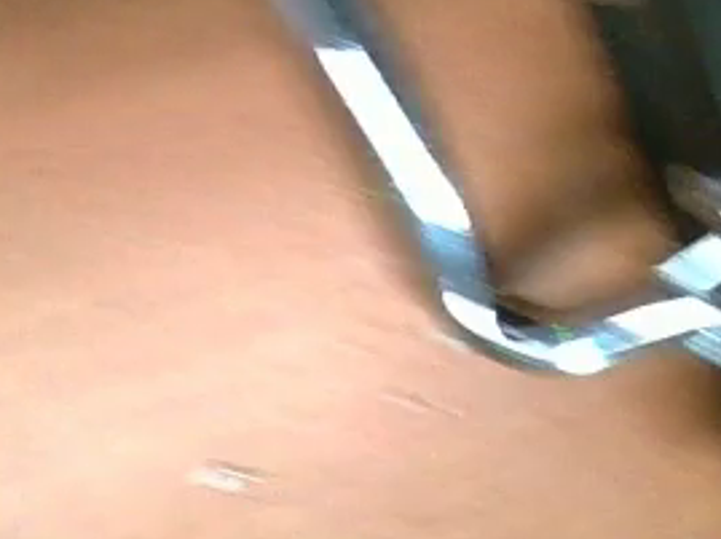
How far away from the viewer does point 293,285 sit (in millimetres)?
152

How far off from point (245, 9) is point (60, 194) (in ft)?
0.111

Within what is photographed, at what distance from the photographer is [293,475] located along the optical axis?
0.164 meters

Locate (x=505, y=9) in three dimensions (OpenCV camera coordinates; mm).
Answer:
(21, -38, 152)

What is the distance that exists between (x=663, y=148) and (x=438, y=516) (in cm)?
7.1

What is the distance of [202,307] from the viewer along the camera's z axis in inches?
5.80

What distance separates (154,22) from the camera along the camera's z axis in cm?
13.0

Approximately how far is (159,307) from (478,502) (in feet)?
0.233

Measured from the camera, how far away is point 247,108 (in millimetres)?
140

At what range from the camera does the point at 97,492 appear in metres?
0.150

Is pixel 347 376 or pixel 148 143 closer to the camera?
pixel 148 143

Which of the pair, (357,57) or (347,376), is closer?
(357,57)

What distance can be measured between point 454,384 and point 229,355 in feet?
0.131

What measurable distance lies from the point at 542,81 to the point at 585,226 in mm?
26

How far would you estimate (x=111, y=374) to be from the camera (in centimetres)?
14.5

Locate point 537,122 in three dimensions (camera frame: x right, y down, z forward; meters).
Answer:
(0.027, -0.022, 0.161)

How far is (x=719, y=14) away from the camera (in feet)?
0.436

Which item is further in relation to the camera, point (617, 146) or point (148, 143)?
point (617, 146)

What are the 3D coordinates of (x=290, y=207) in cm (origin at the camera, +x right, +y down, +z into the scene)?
(-1.0, -0.9, 14.8)

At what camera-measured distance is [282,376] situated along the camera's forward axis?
6.19 inches
